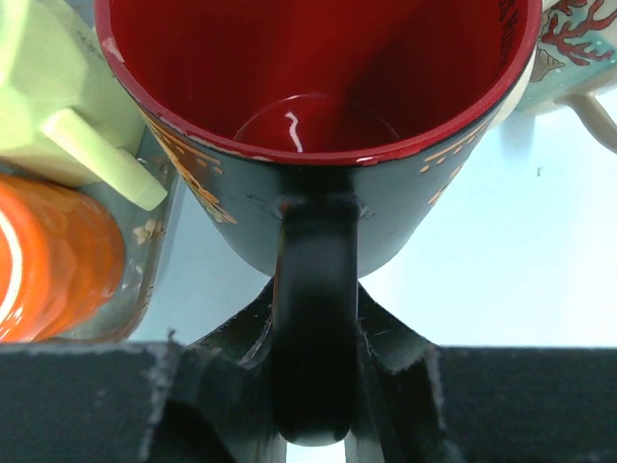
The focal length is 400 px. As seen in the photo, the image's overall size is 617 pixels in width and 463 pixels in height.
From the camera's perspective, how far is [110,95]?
19.1 centimetres

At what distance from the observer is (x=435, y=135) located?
0.239 ft

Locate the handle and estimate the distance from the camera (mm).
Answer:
[315,322], 81 mm

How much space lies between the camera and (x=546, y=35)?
0.690 ft

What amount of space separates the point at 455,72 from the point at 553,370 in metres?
0.111

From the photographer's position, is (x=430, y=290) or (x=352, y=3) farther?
(x=430, y=290)

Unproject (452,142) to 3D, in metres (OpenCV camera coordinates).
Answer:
(0.028, -0.017, 0.076)

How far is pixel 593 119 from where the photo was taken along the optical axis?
0.216 metres

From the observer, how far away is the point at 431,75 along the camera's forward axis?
134 mm

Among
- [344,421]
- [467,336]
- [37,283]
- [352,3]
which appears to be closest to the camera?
[344,421]

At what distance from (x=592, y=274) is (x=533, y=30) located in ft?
0.824

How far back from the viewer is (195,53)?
0.418 ft

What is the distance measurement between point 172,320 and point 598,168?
0.311 m

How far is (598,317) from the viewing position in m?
0.270

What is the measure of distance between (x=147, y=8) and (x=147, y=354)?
0.102 meters

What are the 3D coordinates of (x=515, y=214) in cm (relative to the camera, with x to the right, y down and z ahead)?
(14.3, -1.2, 26.9)

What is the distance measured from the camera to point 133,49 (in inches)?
3.79

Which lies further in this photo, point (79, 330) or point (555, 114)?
point (555, 114)
